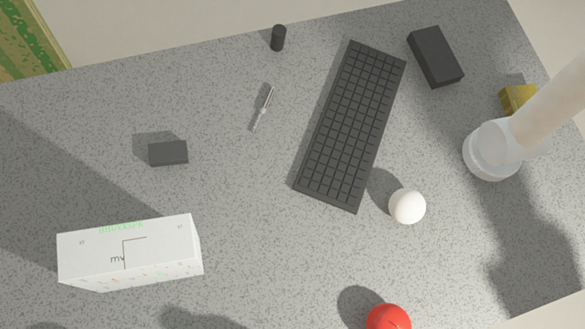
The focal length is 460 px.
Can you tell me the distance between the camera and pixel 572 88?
2.182 feet

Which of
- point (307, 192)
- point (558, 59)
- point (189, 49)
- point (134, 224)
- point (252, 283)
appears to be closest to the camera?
point (134, 224)

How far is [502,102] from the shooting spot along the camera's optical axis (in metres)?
0.979

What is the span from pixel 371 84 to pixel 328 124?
131mm

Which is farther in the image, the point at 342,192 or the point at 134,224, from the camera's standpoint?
the point at 342,192

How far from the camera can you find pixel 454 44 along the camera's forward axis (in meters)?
1.020

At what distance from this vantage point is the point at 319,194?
848 mm

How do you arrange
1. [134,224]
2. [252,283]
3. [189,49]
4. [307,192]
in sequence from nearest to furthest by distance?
[134,224] → [252,283] → [307,192] → [189,49]

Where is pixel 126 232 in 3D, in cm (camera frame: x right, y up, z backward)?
(-21.6, -8.9, -59.3)

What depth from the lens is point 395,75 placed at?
95.6 cm

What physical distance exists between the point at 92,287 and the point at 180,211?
0.198 metres

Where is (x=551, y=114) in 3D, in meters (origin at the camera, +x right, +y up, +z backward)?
(0.407, 0.079, -0.719)

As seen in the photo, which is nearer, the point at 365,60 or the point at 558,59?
the point at 365,60

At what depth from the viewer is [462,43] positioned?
1.024 meters

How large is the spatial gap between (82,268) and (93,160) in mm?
306

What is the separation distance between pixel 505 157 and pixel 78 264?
0.705 m

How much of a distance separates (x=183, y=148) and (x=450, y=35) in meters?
0.642

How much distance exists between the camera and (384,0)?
2089 millimetres

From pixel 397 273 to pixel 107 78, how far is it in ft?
2.173

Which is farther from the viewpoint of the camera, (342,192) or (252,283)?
(342,192)

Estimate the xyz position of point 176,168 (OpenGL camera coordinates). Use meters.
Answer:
(-0.214, -0.008, -0.843)

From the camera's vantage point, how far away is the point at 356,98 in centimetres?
92.2

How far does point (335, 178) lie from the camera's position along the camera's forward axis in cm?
86.1
